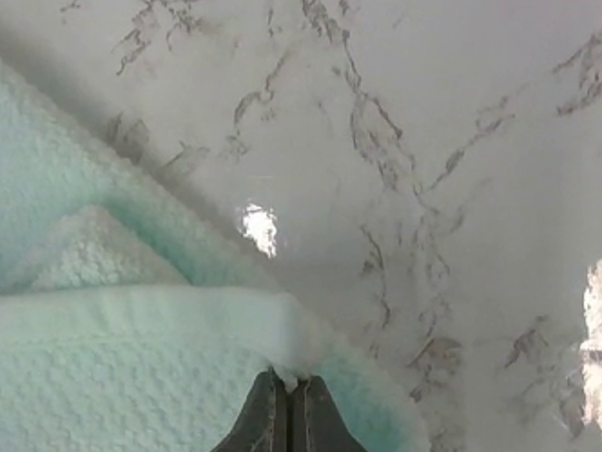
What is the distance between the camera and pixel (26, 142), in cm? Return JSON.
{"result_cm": 18.7}
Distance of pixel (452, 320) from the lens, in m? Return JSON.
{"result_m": 0.165}
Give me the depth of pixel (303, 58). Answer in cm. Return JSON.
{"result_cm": 17.3}
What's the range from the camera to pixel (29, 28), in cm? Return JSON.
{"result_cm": 19.5}
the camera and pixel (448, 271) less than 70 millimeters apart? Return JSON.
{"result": false}
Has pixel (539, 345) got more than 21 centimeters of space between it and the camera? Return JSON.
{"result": false}
